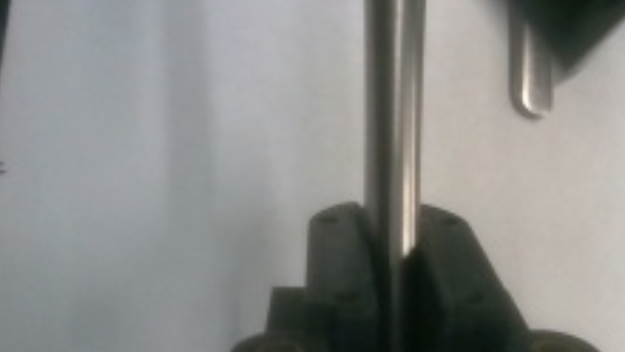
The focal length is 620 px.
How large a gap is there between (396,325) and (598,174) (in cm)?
12.7

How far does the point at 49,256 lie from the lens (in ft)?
0.382

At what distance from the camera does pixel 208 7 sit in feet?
0.476

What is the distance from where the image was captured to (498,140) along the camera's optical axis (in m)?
0.170

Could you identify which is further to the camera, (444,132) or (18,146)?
(444,132)

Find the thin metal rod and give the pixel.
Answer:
(390, 86)

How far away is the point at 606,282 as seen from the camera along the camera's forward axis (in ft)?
0.565

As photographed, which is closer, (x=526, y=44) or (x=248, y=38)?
(x=248, y=38)

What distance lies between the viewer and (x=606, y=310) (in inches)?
6.67

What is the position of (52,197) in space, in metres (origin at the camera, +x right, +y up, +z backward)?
(-0.050, -0.004, -0.120)

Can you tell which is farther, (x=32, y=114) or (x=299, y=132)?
(x=299, y=132)

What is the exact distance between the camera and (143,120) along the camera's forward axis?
0.431 feet

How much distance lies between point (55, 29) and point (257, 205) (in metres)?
0.055

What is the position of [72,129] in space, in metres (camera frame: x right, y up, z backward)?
(-0.048, 0.009, -0.125)

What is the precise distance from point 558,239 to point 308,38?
0.288 ft

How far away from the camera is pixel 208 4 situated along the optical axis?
14.5cm

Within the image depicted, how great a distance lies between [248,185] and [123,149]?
0.089 feet

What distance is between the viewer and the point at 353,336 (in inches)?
2.84
